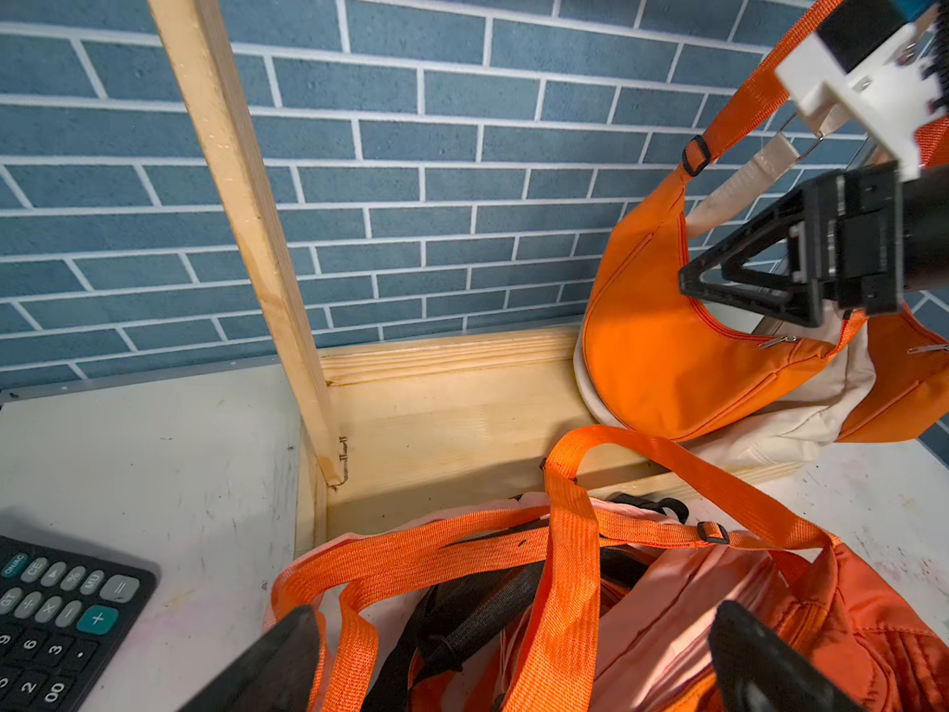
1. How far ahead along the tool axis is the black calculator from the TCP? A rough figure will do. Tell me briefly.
Around 133mm forward.
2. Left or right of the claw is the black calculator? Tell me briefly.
Going by the photo, left.
